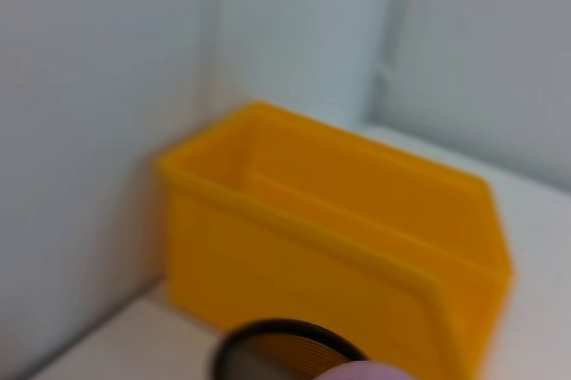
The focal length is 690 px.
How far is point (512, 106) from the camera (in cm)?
75.6
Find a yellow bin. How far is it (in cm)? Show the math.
Location: (254, 253)
Opposite edges: (169, 190), (499, 308)
Size in pixels = sqrt((499 - 169)**2 + (308 - 190)**2) = 350 px
Real size ~ 22.2 cm
Distance from the camera = focal length * real size / size in pixels = 690 * 22.2 / 350 = 43.8 cm
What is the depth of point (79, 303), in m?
0.461
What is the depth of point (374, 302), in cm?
39.6
